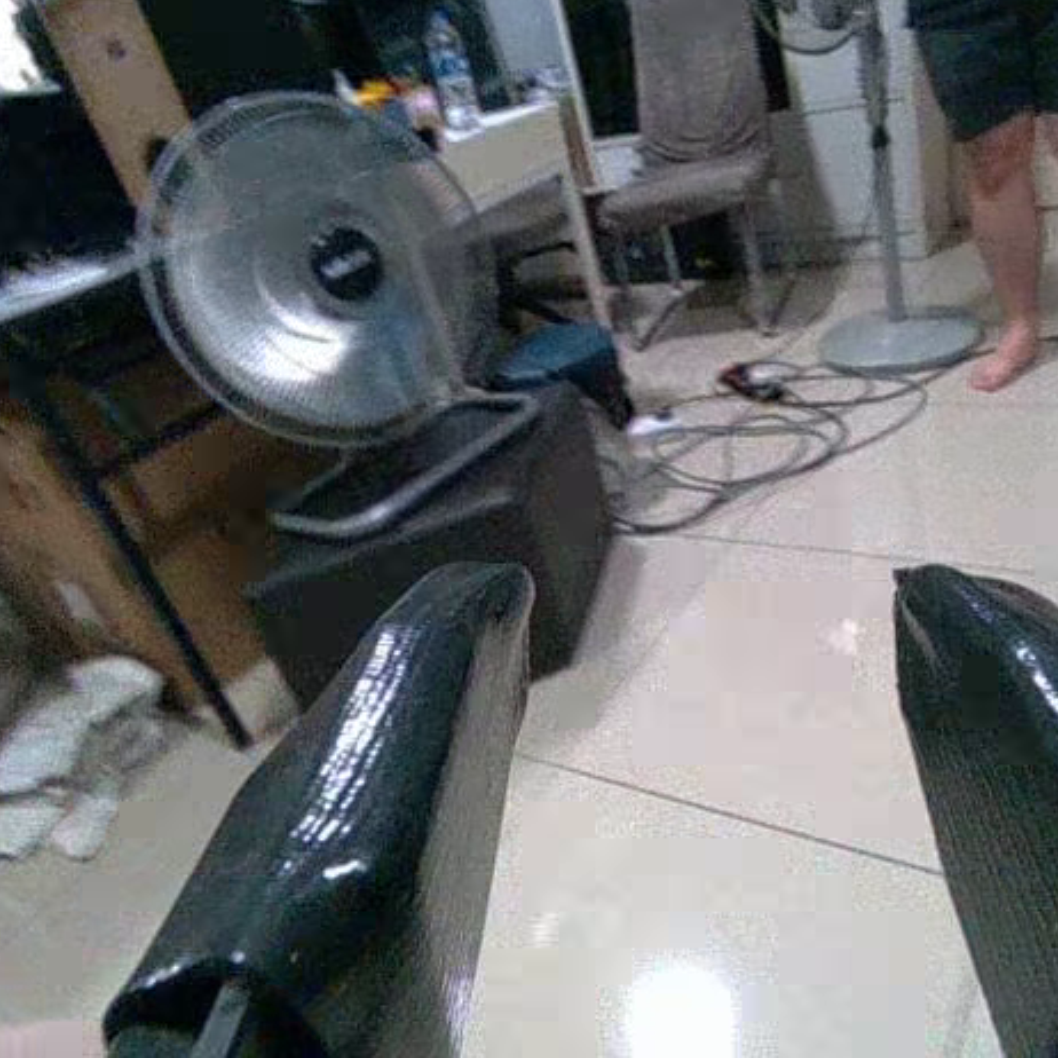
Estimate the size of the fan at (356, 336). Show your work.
Real span ≈ 50.5 cm
Edges: (218, 105), (445, 485)
Span in the image = √((445 − 218)² + (485 − 105)²) = 443 px
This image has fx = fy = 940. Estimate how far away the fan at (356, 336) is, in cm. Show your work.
Depth = focal length × real span ÷ span in the image = 940 × 50.5 ÷ 443 = 107.2 cm
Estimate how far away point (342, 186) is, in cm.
114.2
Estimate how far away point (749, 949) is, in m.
0.884
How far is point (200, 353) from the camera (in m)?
1.030
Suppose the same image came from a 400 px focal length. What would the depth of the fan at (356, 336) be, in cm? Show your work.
Depth = focal length × real span ÷ span in the image = 400 × 50.5 ÷ 443 = 45.6 cm
